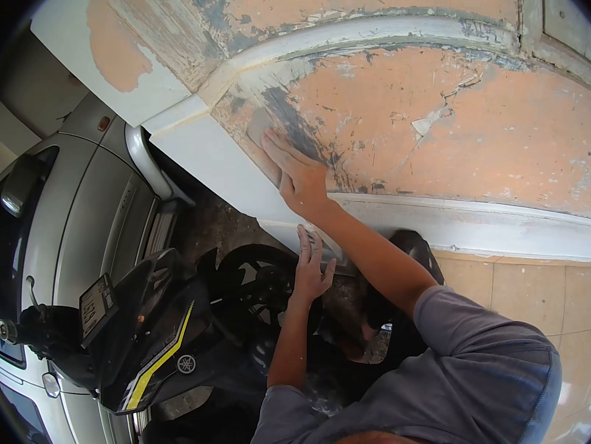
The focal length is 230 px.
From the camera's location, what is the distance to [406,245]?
0.499 m

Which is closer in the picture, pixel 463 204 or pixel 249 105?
pixel 249 105

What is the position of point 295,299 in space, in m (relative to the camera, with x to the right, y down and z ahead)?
(0.000, 0.170, 0.486)

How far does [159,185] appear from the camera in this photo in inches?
40.51

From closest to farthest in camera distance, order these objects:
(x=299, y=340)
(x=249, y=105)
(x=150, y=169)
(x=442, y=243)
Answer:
(x=249, y=105), (x=299, y=340), (x=442, y=243), (x=150, y=169)

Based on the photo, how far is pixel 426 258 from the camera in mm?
472

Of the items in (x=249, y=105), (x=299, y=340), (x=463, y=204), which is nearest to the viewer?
(x=249, y=105)

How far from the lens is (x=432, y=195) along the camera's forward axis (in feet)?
1.208

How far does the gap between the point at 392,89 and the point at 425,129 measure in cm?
7.6

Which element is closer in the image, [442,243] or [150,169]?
[442,243]

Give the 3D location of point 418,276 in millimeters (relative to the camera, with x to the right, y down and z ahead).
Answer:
(195, 85, 316)

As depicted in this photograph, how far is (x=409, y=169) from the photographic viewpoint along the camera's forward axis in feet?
1.081

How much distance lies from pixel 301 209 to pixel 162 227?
3.499 feet

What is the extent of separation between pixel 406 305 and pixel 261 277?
603 millimetres

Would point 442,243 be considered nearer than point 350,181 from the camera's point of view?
No

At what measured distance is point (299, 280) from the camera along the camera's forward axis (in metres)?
0.497

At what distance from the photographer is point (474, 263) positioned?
57.7 cm

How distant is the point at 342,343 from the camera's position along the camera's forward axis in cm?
81.0

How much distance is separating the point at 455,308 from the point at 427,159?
0.219m

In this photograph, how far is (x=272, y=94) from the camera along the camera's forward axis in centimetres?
26.4

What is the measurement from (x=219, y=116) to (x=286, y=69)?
9.4cm

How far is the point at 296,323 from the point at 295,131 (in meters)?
0.380

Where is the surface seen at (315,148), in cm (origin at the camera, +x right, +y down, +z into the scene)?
(3.0, -11.8, 35.3)
